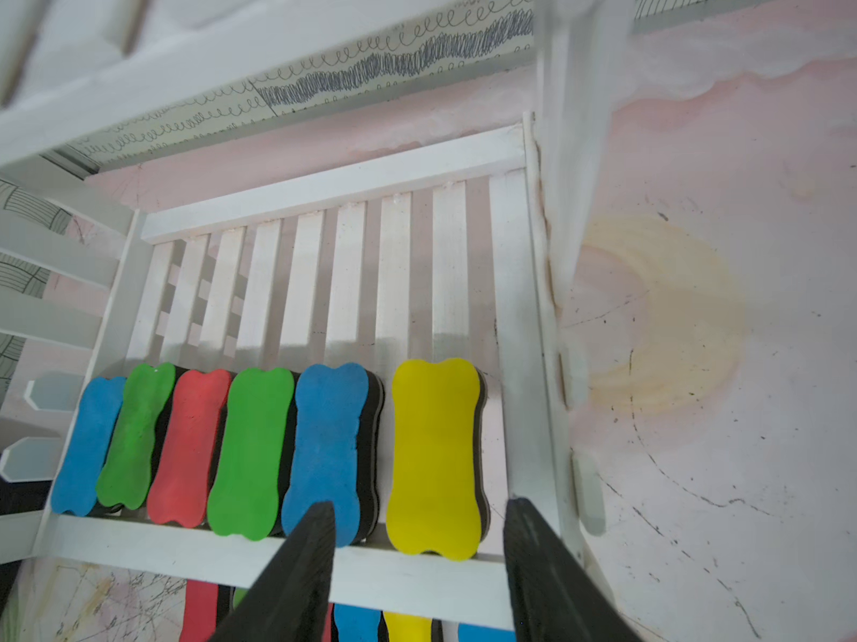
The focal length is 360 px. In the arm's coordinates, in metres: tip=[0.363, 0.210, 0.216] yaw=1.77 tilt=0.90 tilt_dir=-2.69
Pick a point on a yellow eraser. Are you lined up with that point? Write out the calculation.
Yellow eraser: at (435, 445)
Where the gripper would land, going straight down: (455, 506)
Error right in the picture ≈ -0.007 m
Error up in the picture ≈ 0.021 m
Picture right, in the arm's axes = (cos(yaw), sin(yaw)) = (cos(1.77), sin(1.77)) = (-0.198, 0.980)
Picture up, in the arm's axes = (-sin(yaw), cos(yaw)) = (-0.980, -0.198)
Move = error right × picture right + error up × picture up = -0.007 × (-0.198, 0.980) + 0.021 × (-0.980, -0.198) = (-0.019, -0.011) m
Goal = tip + move = (0.363, 0.210) + (-0.019, -0.011) = (0.344, 0.199) m
Distance to move = √((-0.019)² + (-0.011)²) = 0.022 m
Lined up (within 0.02 m)? 0.022 ≥ 0.02, so no
